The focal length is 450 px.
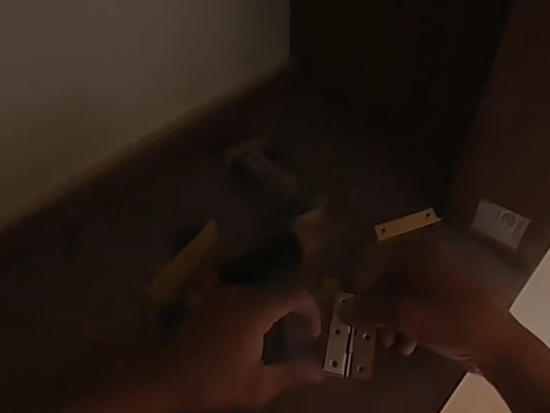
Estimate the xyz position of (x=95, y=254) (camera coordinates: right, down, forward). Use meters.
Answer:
(-0.200, 0.054, 0.505)

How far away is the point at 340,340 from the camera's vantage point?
0.378 metres

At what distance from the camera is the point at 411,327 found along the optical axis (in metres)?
0.339

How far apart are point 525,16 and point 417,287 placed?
0.697 ft

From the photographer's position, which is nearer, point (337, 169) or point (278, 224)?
point (278, 224)

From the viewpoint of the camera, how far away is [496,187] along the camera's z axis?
1.372 feet

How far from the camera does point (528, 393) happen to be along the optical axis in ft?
0.972

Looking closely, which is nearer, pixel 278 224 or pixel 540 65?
pixel 540 65

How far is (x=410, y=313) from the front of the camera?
1.126 ft

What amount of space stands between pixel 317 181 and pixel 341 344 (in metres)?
0.204

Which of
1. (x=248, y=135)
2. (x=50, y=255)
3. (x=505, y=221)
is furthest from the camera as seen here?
(x=248, y=135)

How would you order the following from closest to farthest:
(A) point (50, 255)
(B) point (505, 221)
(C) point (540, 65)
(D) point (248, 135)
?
(C) point (540, 65) → (B) point (505, 221) → (A) point (50, 255) → (D) point (248, 135)

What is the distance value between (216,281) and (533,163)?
29.7 centimetres

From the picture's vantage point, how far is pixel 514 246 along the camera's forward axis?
1.419ft

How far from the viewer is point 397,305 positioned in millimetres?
352

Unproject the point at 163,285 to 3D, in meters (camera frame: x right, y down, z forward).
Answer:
(-0.105, 0.074, 0.427)

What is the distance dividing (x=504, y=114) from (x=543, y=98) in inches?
1.36

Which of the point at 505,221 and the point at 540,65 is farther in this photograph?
the point at 505,221

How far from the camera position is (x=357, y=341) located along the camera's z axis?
14.83 inches

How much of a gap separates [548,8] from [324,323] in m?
0.289

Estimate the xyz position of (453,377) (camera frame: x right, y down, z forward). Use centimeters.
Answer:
(14.6, 14.0, 36.9)

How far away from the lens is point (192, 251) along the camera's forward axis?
0.453 m

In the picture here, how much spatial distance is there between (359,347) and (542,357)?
0.132 m
